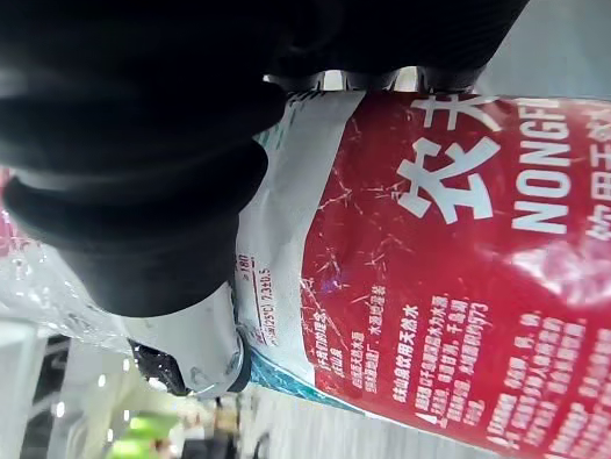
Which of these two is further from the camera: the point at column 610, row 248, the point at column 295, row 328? the point at column 295, row 328
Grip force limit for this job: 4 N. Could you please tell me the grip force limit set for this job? 4 N
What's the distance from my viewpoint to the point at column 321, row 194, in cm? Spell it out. seven centimetres
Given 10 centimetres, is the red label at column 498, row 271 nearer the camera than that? yes
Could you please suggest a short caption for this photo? Gripper beside a Nongfu water bottle
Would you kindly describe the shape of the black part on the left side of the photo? It is a rounded, ribbed form that narrows in steps like a bellows.
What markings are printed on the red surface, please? White Chinese characters and Latin letters
